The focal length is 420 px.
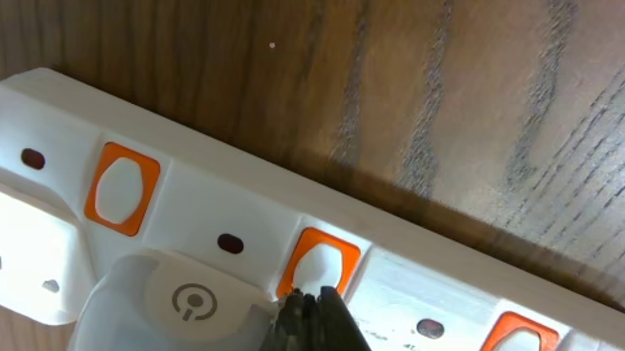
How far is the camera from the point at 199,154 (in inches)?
4.22

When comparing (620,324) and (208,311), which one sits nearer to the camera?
(208,311)

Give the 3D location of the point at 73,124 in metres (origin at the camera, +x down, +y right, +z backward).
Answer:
(-0.013, -0.059, -0.101)

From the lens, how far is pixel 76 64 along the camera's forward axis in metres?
0.114

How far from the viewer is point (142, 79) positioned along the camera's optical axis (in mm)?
112

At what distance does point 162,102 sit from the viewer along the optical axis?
0.115 m

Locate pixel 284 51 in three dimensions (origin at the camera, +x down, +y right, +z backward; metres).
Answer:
(-0.030, -0.007, -0.102)

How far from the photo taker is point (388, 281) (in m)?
0.105

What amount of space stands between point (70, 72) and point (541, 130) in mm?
124

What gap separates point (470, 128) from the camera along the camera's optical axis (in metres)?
0.104

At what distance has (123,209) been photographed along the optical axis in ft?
0.345

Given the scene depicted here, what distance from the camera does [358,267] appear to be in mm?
105

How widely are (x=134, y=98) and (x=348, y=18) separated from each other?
63mm

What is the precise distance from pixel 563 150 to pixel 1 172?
0.139m

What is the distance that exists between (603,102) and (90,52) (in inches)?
5.00

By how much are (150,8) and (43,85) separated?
0.035 metres

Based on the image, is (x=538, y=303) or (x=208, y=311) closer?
(x=208, y=311)

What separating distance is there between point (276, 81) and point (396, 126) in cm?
3.2

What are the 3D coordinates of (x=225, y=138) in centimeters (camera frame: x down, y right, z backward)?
(-1.0, -2.4, -11.7)

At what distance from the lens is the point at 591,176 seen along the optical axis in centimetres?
10.5
